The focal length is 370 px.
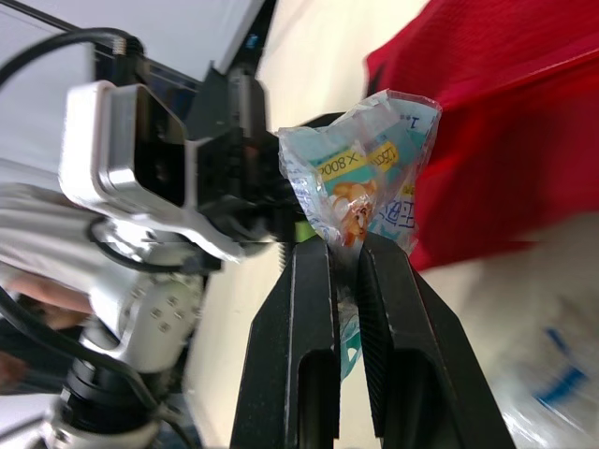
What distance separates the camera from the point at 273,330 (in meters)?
0.064

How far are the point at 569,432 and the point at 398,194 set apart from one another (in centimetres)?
10.6

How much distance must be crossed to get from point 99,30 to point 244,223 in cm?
10.6

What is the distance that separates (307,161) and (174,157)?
9.4cm

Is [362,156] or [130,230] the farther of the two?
[130,230]

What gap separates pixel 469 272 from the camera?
17.7 cm

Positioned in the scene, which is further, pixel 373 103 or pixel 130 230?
pixel 130 230

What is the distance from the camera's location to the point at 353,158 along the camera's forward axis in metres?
0.090

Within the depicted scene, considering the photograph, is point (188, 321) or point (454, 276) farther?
point (188, 321)

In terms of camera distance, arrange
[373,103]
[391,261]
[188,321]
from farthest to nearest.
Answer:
1. [188,321]
2. [373,103]
3. [391,261]

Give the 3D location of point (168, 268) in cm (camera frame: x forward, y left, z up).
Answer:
(20.9, 7.5, -2.5)

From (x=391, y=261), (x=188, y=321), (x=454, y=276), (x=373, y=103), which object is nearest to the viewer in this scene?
(x=391, y=261)

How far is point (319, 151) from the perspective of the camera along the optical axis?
88mm

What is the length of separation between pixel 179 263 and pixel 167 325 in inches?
2.27

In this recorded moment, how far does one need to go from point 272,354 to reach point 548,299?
0.130 metres

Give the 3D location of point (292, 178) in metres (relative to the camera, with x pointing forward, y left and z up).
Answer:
(0.088, 0.002, 0.011)

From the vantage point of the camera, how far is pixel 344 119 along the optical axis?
3.81 inches

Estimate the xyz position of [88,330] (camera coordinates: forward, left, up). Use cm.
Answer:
(23.5, 13.7, -6.8)

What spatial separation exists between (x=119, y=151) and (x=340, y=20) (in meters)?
0.351

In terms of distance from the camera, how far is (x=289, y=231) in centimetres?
18.9

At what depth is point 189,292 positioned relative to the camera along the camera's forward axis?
9.77 inches

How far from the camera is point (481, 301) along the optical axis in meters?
0.169

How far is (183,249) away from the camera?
20.7 centimetres
